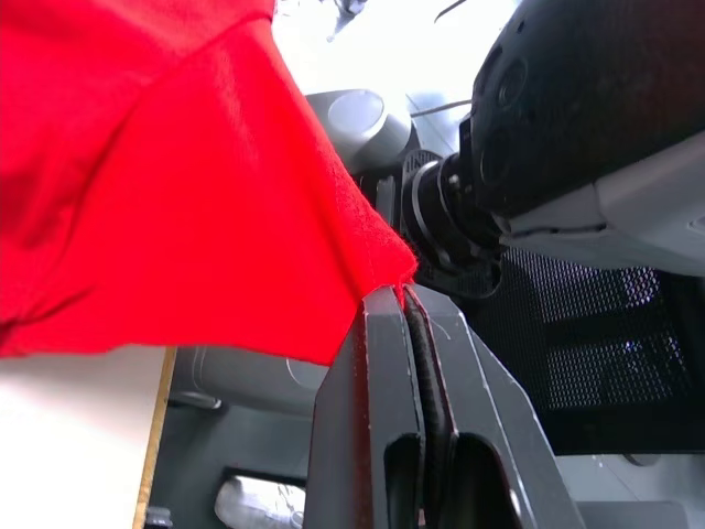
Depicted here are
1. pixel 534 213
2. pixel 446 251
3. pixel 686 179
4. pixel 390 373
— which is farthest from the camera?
pixel 446 251

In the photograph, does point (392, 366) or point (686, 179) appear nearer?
point (392, 366)

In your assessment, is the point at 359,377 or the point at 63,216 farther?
the point at 63,216

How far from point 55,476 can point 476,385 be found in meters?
0.205

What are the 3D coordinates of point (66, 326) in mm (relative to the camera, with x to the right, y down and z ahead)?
(-102, 23, 154)

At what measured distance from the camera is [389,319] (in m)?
0.077

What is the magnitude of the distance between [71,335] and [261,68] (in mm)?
116

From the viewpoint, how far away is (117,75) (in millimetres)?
140

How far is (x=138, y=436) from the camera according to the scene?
8.24 inches

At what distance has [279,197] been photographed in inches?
4.83

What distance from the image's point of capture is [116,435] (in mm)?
203

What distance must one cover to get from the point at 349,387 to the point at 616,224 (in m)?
0.122

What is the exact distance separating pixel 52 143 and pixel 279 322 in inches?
3.88

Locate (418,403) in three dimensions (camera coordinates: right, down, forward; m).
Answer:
(0.009, 0.020, 0.062)

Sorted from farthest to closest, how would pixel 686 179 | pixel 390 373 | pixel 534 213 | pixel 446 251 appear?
1. pixel 446 251
2. pixel 534 213
3. pixel 686 179
4. pixel 390 373

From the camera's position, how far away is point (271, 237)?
123 mm

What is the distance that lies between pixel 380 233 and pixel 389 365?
50 millimetres

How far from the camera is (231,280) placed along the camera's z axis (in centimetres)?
13.4

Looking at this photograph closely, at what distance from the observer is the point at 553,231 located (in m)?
0.173

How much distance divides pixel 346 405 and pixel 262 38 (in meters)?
0.125

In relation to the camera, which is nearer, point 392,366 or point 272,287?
point 392,366

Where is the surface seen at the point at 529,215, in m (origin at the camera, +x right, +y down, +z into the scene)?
(0.071, -0.019, 0.175)

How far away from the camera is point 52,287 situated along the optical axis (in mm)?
150
